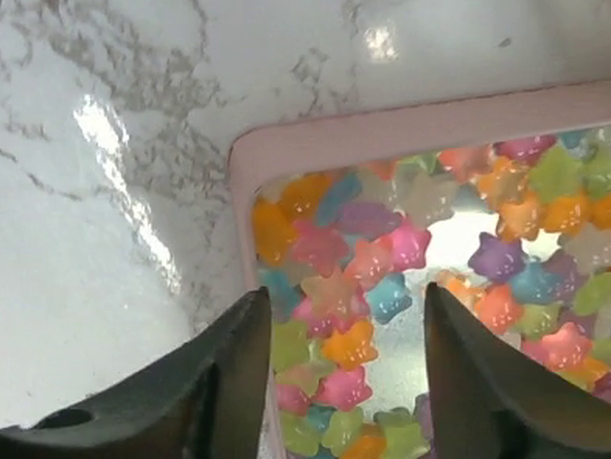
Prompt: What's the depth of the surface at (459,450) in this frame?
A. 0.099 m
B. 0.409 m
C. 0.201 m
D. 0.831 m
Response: A.

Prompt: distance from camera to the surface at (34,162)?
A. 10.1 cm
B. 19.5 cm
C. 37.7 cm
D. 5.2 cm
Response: B.

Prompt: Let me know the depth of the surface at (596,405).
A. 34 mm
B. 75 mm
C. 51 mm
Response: B.

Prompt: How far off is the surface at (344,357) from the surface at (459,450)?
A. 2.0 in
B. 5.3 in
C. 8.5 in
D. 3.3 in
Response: B.

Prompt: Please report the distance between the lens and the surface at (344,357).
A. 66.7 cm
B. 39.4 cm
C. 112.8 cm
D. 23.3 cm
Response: D.

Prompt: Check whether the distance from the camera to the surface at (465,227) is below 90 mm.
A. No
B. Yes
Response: A.

